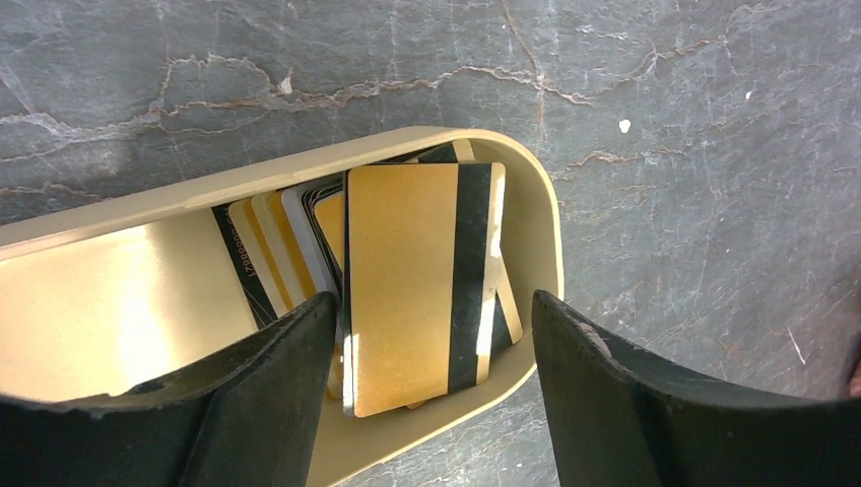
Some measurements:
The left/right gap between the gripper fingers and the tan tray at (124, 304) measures 95 mm left.
